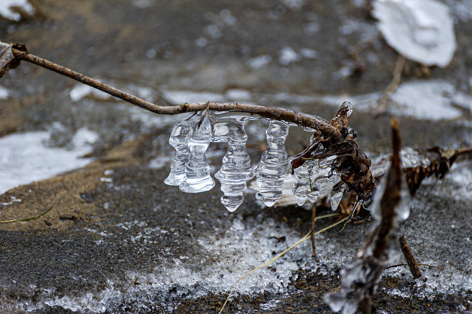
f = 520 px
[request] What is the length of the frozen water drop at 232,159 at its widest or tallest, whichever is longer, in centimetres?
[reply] 5.8 cm
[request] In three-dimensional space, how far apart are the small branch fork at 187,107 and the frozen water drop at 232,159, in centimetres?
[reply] 4.8 cm
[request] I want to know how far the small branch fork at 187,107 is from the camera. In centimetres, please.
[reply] 29.5 cm
